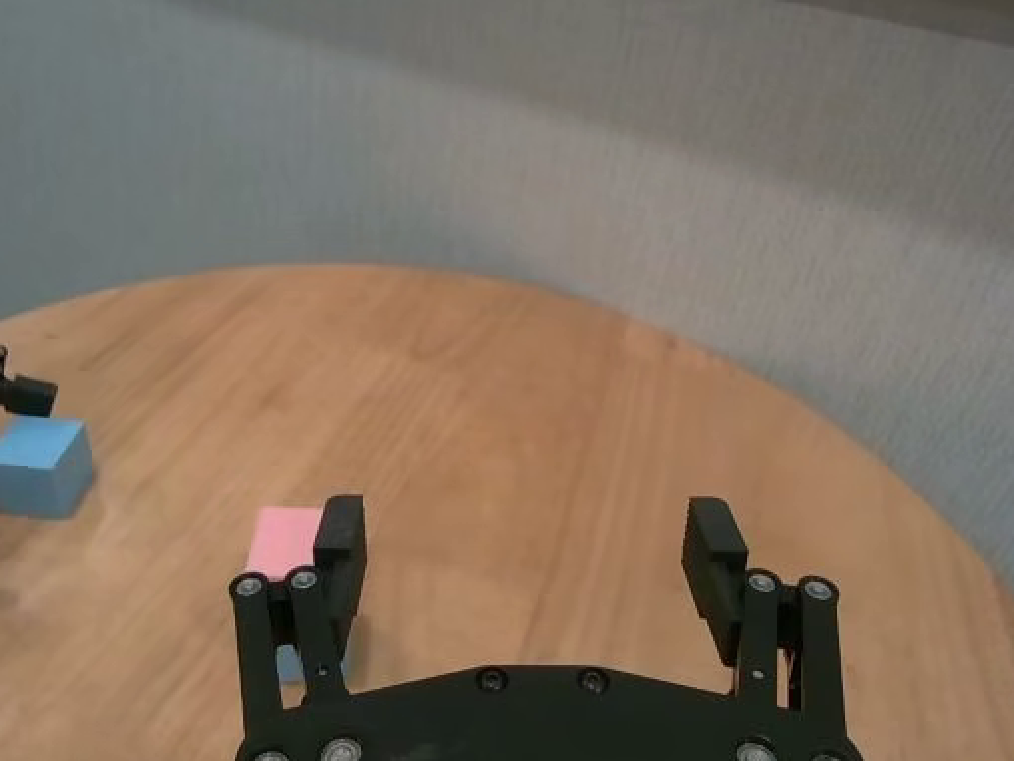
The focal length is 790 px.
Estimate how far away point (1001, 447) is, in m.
0.426
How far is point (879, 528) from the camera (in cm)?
37.7
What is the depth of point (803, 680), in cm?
11.8
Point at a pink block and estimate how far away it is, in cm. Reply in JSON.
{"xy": [285, 530], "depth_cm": 26.7}
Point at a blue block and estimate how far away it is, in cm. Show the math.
Pixel: (38, 467)
Edges: (37, 419), (37, 516)
Apparent size = 516 − 419 = 97 px
Physical size ≈ 4.1 cm
Distance from the camera = focal length × physical size ÷ apparent size = 790 × 4.1 ÷ 97 = 33.4 cm
